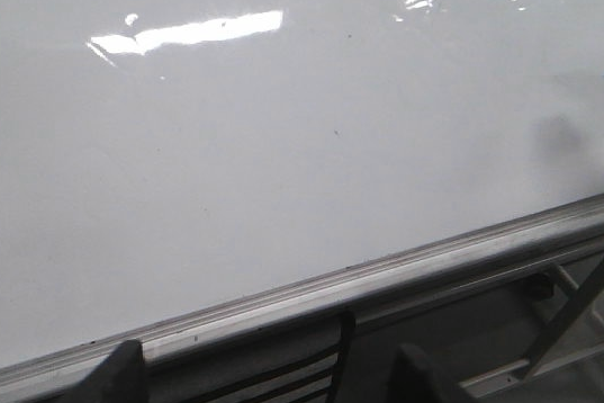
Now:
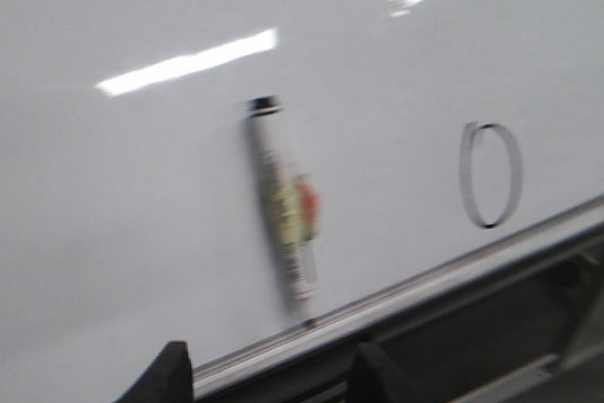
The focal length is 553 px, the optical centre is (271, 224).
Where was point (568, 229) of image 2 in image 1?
[596, 214]
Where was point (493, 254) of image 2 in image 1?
[513, 232]
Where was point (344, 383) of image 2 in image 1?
[316, 365]
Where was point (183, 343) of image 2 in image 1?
on the gripper
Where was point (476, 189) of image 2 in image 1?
[506, 152]
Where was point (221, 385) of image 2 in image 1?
[181, 347]
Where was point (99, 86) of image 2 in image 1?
out of view
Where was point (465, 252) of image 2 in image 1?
[482, 225]
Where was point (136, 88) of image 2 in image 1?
out of view
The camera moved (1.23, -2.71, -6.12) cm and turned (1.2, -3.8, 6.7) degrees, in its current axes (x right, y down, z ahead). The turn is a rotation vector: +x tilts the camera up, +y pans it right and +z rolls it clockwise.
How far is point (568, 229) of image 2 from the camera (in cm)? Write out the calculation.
Same point in image 1: (596, 214)
Lens distortion: small
With the camera's turn undone = (596, 214) rotated by (-1.2, 3.8, -6.7) degrees = (644, 184)
Shift in x = 644 - 568 = 76 px
Pixels from centre = 644 - 271 = 373 px
Depth = (focal length * move right - pixels from centre * move ahead) / shift = (553 * 1.23 - 373 * (-6.12)) / 76 = (680.19 - (-2282.76)) / 76 = 2962.95 / 76 = 39.0 cm
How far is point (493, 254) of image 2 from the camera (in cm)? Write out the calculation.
Same point in image 1: (513, 232)
Lens distortion: small
With the camera's turn undone = (513, 232) rotated by (-1.2, 3.8, -6.7) degrees = (558, 213)
Shift in x = 558 - 493 = 65 px
Pixels from centre = 558 - 271 = 287 px
Depth = (focal length * move right - pixels from centre * move ahead) / shift = (553 * 1.23 - 287 * (-6.12)) / 65 = (680.19 - (-1756.44)) / 65 = 2436.63 / 65 = 37.5 cm
